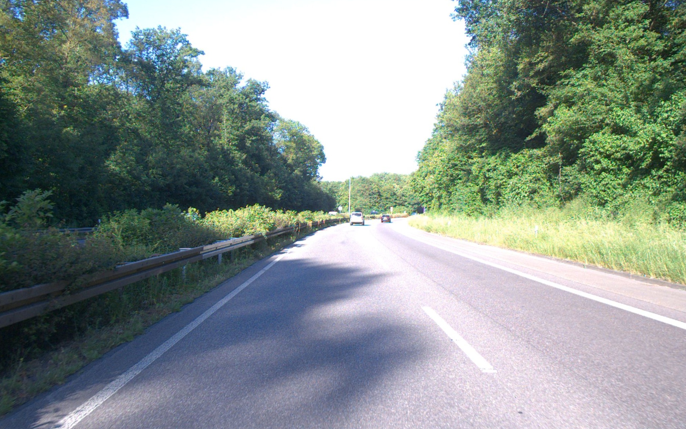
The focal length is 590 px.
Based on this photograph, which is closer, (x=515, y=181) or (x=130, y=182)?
(x=515, y=181)

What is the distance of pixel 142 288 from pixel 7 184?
92.8 feet

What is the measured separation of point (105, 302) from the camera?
25.6ft

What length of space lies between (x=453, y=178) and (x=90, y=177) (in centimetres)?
3911

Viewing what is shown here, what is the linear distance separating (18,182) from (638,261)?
1268 inches

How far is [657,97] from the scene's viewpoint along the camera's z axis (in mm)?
22299

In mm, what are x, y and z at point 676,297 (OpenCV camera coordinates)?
(6502, 1551, 11523)

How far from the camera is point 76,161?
145 ft

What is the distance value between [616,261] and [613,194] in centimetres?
965

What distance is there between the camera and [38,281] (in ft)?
20.1

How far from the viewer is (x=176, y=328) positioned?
25.8 ft

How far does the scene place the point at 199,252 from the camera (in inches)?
523

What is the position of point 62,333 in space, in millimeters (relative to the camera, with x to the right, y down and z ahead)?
(-3453, 1398, 7319)

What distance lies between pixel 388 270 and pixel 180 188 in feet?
186

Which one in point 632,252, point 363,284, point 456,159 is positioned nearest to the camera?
point 363,284

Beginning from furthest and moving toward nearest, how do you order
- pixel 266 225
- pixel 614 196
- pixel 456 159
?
pixel 456 159
pixel 614 196
pixel 266 225

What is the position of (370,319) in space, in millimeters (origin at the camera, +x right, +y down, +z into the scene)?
(408, 1479, 8752)

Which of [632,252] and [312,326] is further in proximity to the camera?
[632,252]

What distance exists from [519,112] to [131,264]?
34879mm

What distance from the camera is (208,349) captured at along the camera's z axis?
6.73m

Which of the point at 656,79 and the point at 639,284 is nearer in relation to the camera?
the point at 639,284

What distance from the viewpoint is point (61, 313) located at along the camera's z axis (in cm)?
710

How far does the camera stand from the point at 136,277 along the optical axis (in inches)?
352
